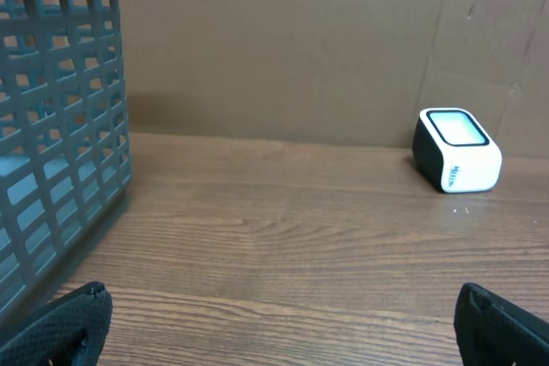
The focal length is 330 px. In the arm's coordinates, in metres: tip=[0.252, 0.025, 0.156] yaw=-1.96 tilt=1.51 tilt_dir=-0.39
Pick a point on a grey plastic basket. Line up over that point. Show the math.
Grey plastic basket: pixel (23, 153)
Spot straight below the gripper: below the image
Gap right in the image ≈ -0.184 m
Gap up in the image ≈ 0.151 m
Image right, in the arm's axes = (cos(yaw), sin(yaw)) = (cos(-1.96), sin(-1.96)) = (-0.379, -0.925)
Image up, in the arm's axes = (-sin(yaw), cos(yaw)) = (0.925, -0.379)
Move = gap right × image right + gap up × image up = -0.184 × (-0.379, -0.925) + 0.151 × (0.925, -0.379) = (0.209, 0.113) m
Target = tip + move = (0.252, 0.025) + (0.209, 0.113) = (0.461, 0.138) m
Distance to move = √(0.209² + 0.113²) = 0.238 m
Lined up to begin with (within 0.02 m)? 0.238 ≥ 0.02, so no
